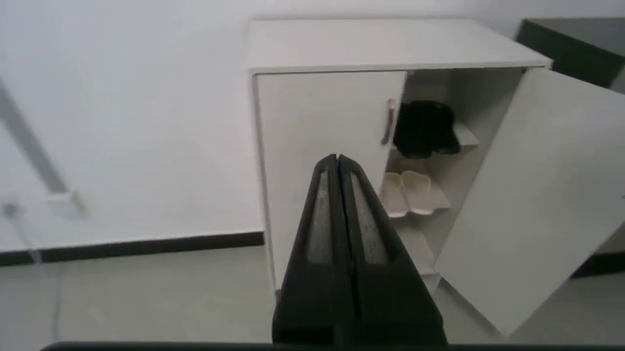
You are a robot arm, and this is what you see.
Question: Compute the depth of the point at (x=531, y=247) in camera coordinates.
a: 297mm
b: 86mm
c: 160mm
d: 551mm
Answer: d

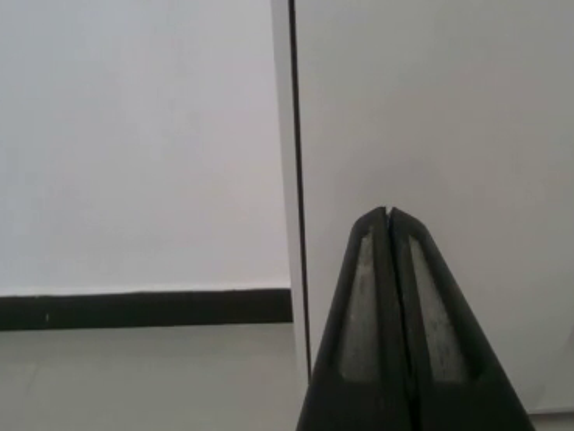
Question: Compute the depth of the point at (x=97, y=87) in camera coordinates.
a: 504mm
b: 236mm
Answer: a

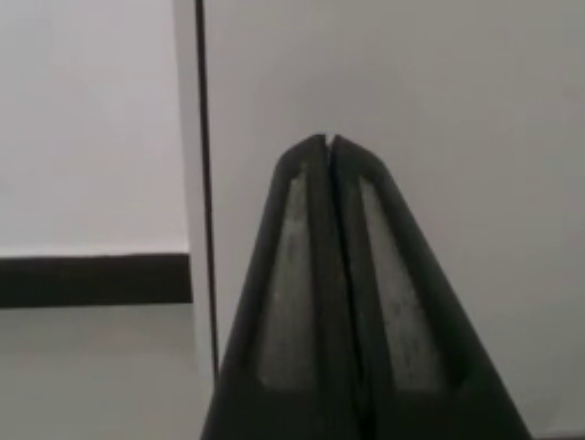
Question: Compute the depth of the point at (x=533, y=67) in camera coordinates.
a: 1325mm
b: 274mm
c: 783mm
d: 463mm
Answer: b

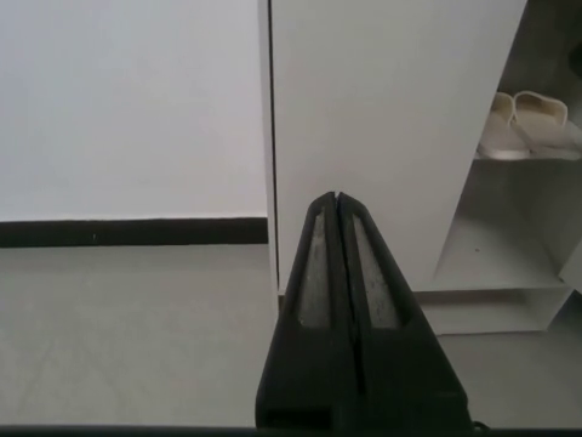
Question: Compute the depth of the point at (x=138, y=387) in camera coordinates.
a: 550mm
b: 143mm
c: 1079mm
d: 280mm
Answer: a

